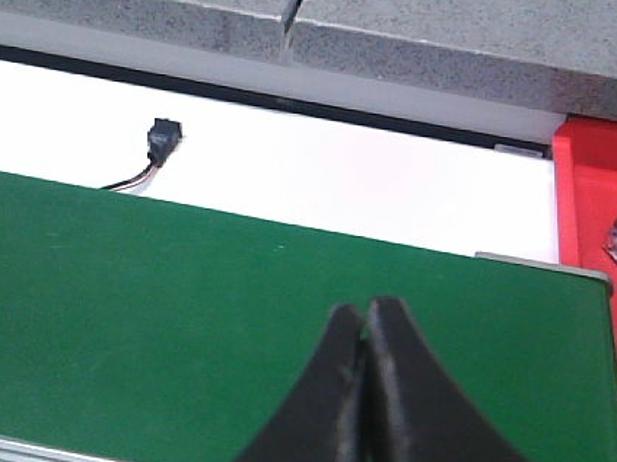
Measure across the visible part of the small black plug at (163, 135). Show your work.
Actual span: about 3.5 cm
Edges: (150, 159), (172, 121)
Span in pixels = sqrt((172 - 150)^2 + (159 - 121)^2) = 44 px
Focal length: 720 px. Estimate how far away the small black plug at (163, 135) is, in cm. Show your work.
Depth = focal length * actual span / span in pixels = 720 * 3.5 / 44 = 57.3 cm
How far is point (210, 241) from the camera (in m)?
0.399
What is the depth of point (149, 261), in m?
0.385
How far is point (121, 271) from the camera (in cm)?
37.9
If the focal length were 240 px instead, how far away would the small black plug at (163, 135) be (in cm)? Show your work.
Depth = focal length * actual span / span in pixels = 240 * 3.5 / 44 = 19.1 cm
